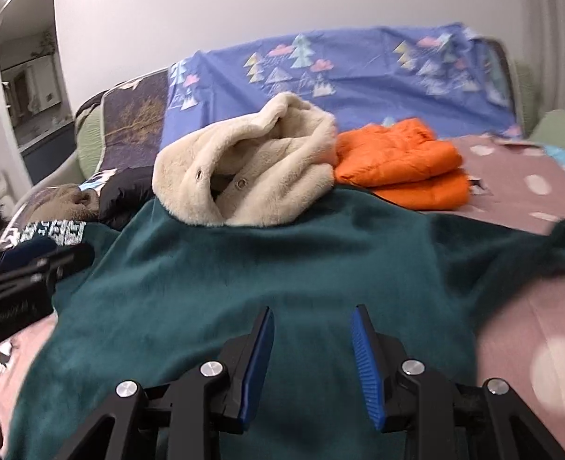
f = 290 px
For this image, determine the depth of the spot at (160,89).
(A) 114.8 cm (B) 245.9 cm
(A) 114.8 cm
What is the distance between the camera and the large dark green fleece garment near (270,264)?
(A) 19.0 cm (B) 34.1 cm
(B) 34.1 cm
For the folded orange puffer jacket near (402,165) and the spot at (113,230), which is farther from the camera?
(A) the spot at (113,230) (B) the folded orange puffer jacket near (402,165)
(A) the spot at (113,230)
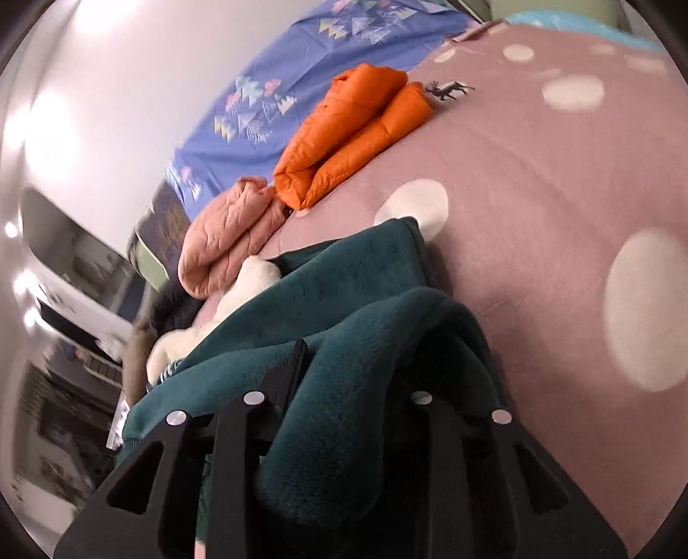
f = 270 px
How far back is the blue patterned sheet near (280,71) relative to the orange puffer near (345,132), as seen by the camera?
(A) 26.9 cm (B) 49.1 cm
(B) 49.1 cm
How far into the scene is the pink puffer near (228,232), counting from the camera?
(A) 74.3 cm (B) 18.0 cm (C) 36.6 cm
(C) 36.6 cm
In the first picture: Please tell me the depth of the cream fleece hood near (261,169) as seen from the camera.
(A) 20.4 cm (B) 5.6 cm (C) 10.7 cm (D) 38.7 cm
(D) 38.7 cm
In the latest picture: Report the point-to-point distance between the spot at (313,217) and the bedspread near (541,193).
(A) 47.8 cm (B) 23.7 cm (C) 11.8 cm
(B) 23.7 cm
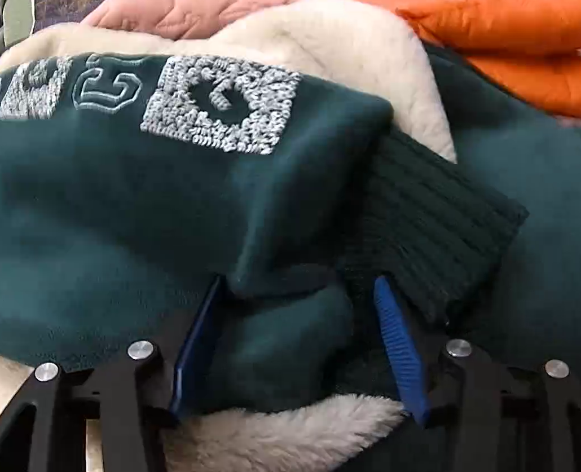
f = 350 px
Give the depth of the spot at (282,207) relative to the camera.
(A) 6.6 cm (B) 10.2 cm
(B) 10.2 cm
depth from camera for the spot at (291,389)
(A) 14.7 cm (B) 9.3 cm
(B) 9.3 cm
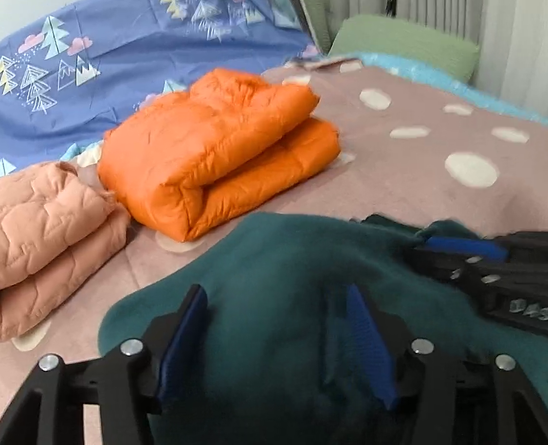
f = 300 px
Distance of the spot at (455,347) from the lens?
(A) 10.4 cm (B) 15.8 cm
(A) 10.4 cm
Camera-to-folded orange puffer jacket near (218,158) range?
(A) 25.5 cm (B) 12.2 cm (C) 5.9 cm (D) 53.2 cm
(A) 25.5 cm
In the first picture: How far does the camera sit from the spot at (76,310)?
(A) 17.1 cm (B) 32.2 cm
(B) 32.2 cm
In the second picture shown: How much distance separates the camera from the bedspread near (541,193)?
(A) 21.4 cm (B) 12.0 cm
(B) 12.0 cm
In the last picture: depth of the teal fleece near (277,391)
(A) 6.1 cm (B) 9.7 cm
(B) 9.7 cm
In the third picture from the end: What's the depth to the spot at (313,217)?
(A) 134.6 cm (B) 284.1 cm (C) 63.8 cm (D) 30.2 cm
(D) 30.2 cm
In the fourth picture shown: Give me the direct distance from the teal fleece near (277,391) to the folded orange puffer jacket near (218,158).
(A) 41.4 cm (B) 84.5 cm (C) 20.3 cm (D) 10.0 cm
(C) 20.3 cm
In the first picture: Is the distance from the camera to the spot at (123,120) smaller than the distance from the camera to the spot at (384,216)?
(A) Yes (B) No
(B) No
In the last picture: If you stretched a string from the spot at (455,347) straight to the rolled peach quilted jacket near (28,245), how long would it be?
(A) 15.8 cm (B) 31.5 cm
(B) 31.5 cm
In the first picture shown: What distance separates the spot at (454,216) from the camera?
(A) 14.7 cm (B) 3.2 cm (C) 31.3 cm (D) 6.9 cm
(C) 31.3 cm
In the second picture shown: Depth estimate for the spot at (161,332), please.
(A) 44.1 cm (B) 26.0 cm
(A) 44.1 cm
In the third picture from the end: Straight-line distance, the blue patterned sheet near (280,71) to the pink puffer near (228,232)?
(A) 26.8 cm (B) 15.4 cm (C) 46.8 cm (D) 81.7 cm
(D) 81.7 cm
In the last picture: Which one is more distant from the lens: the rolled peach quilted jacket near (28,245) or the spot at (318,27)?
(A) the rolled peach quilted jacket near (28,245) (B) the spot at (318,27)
(B) the spot at (318,27)
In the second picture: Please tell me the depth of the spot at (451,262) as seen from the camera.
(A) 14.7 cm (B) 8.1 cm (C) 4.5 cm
(A) 14.7 cm
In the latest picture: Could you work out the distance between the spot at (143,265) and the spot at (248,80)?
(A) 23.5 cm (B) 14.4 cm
(A) 23.5 cm
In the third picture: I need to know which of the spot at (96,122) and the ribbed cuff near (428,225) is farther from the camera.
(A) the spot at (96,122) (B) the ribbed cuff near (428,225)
(A) the spot at (96,122)
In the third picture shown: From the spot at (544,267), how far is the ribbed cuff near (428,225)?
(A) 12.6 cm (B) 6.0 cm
(B) 6.0 cm
